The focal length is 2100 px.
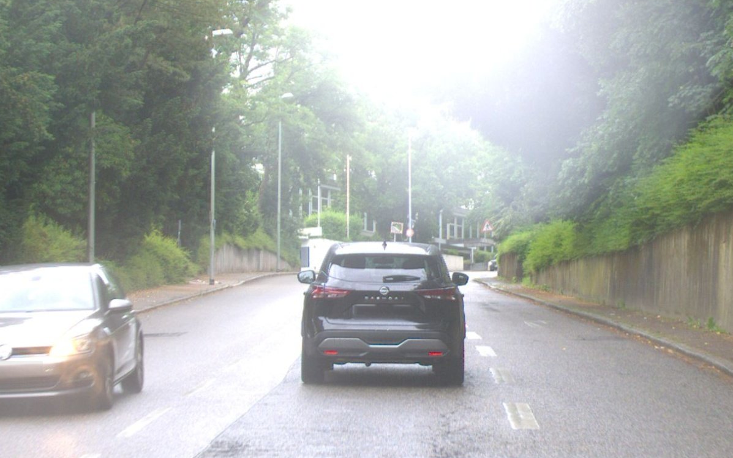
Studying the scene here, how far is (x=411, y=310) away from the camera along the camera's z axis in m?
22.4

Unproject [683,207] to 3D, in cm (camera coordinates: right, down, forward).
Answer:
(645, -43, 4271)

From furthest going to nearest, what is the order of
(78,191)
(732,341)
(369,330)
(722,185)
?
(78,191), (722,185), (732,341), (369,330)

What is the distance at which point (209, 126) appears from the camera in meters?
75.8

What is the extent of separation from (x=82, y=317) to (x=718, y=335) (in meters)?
16.1

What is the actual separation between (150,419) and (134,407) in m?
1.69

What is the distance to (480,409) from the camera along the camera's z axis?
19593 mm

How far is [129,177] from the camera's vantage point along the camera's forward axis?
205ft

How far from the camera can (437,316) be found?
22391 millimetres

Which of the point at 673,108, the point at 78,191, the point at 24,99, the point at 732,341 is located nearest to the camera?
the point at 732,341

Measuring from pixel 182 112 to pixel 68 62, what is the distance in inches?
844

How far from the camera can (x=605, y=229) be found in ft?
190

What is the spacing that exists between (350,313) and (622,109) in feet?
105

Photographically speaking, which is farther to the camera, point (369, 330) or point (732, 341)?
point (732, 341)

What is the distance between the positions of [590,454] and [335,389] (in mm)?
7063

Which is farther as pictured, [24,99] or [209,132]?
[209,132]

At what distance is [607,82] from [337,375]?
3376cm

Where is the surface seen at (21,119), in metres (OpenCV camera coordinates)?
(-6.65, -2.11, 40.50)

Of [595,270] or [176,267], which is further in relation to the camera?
[176,267]

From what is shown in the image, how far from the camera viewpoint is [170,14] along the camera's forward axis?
60291 millimetres

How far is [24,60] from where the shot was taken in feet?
139

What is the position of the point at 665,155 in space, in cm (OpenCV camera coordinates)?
(678, -165, 4758)

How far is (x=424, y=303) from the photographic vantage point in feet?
73.4
